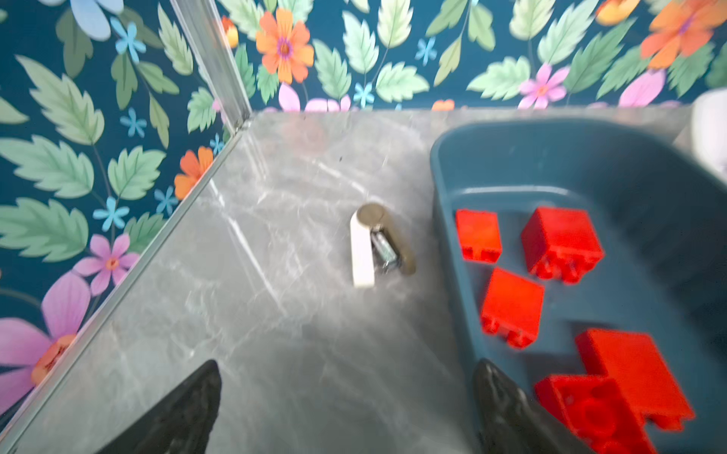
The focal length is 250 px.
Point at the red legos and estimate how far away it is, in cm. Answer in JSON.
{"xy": [511, 302], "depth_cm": 16.8}
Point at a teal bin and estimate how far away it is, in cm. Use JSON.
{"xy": [551, 156], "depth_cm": 22.7}
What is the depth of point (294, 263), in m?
0.22
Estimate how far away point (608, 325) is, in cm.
16.8
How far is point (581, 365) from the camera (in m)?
0.16
